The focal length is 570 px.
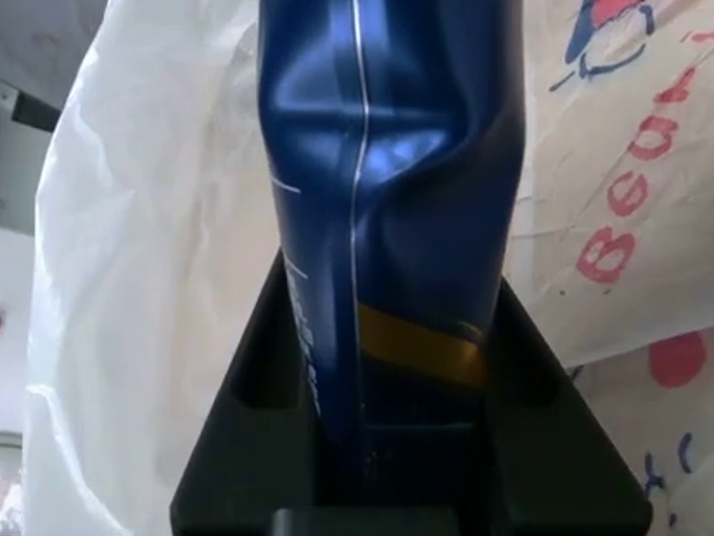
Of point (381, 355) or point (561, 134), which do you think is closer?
point (381, 355)

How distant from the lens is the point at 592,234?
0.499 ft

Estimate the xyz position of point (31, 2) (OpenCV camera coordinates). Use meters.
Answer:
(-0.327, -0.267, 0.552)

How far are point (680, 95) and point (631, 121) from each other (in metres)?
0.013

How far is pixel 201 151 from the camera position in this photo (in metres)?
0.183

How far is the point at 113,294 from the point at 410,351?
0.408 ft

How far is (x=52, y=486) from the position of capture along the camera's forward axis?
0.504ft

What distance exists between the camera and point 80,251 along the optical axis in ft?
0.531

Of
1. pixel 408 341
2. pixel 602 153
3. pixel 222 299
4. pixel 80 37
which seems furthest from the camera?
pixel 80 37

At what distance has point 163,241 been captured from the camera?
174 millimetres

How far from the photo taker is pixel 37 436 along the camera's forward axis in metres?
0.155

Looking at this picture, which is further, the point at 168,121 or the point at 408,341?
the point at 168,121

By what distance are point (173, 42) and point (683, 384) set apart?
0.171 meters

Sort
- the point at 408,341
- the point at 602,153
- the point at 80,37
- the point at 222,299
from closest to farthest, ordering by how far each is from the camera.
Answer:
the point at 408,341 < the point at 602,153 < the point at 222,299 < the point at 80,37

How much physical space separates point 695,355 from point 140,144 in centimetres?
15.8

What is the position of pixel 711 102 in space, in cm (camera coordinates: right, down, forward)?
(8.0, -3.7, 13.0)

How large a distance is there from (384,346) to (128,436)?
0.402 ft

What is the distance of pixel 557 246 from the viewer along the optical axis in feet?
0.531

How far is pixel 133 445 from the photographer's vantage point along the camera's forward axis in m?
0.160

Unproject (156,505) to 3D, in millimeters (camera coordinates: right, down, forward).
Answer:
(-57, 67, 159)

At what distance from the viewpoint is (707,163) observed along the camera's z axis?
0.128 meters

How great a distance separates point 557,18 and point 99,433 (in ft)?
0.615
